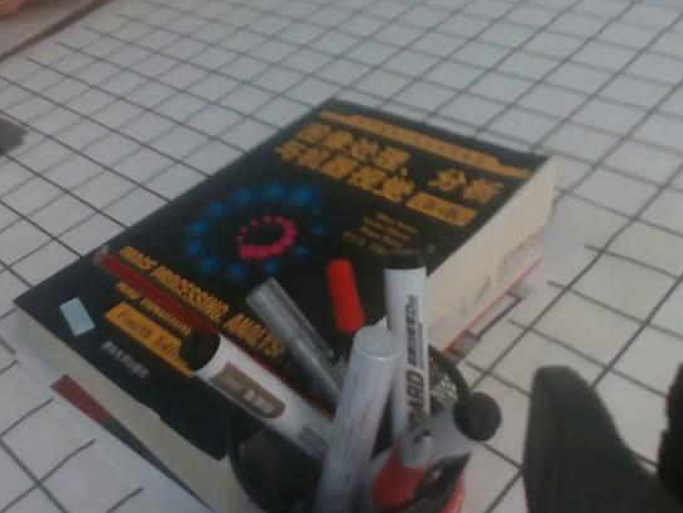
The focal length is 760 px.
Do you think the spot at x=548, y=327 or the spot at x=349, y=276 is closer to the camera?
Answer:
The spot at x=349, y=276 sits closer.
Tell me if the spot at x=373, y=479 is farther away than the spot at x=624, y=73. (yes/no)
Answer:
no
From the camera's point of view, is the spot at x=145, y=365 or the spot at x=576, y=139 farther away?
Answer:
It's the spot at x=576, y=139.
